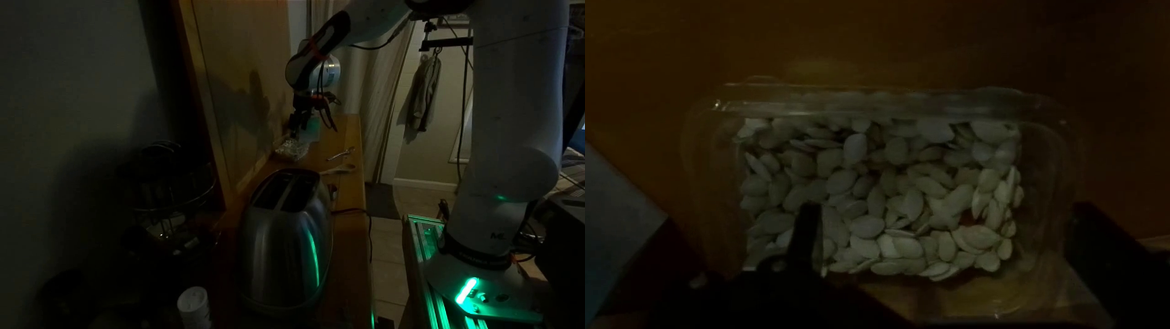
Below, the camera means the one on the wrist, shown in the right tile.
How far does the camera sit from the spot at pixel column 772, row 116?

Around 0.233 metres.

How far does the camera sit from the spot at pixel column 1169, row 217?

Around 0.286 metres.

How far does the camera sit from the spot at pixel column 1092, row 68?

Around 0.242 metres.

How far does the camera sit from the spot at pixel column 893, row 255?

Around 0.259 metres.

